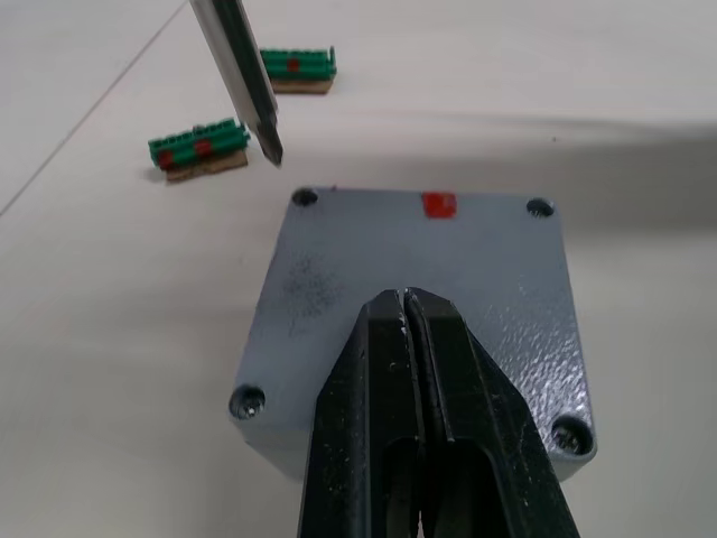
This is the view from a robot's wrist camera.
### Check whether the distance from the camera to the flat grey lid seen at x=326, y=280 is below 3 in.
no

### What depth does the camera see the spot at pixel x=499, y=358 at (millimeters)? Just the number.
96

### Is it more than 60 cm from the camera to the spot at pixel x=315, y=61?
no

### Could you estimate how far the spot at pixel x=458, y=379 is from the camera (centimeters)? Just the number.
6.5

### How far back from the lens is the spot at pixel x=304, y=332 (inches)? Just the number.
3.9

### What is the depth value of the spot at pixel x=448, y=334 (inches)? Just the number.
3.0

